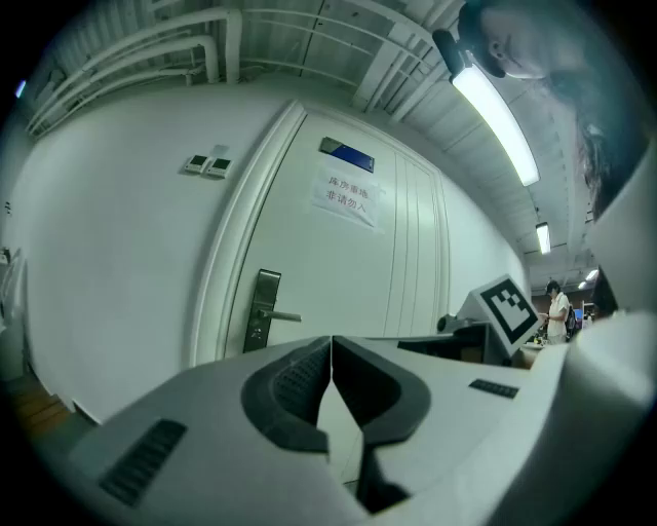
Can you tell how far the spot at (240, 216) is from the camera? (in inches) 18.4
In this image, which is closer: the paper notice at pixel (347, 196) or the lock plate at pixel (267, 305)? lock plate
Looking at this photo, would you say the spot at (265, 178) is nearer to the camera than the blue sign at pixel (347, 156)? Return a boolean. true
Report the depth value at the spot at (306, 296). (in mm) 508
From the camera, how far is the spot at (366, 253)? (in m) 0.610
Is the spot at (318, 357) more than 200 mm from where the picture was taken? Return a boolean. false
